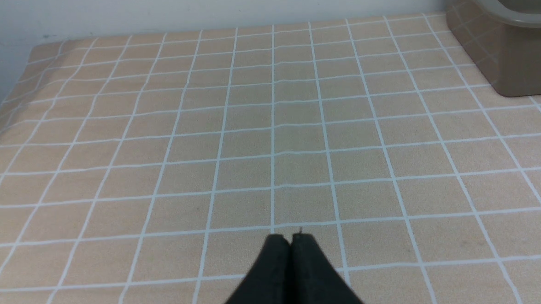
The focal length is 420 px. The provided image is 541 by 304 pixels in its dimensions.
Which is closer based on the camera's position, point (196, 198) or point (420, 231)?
point (420, 231)

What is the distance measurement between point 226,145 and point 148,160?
0.219ft

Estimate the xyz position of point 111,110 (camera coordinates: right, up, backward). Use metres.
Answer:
(-0.158, 0.041, -0.420)

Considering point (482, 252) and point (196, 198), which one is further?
point (196, 198)

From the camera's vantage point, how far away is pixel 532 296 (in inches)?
9.29

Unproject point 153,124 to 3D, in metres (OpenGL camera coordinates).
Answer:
(-0.111, 0.026, -0.398)

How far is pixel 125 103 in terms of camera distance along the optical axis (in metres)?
0.428

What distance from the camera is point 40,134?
15.75 inches

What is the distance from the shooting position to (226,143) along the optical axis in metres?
0.367

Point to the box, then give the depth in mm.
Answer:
[528,59], 351 mm

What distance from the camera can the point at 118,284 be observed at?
26.9cm

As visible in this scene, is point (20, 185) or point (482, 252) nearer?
point (482, 252)

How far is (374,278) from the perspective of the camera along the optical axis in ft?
0.834

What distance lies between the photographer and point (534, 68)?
0.361m

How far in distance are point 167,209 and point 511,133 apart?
0.932 feet

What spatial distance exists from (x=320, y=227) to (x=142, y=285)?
0.402 ft

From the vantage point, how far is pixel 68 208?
32.4 centimetres

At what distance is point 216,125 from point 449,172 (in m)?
0.204
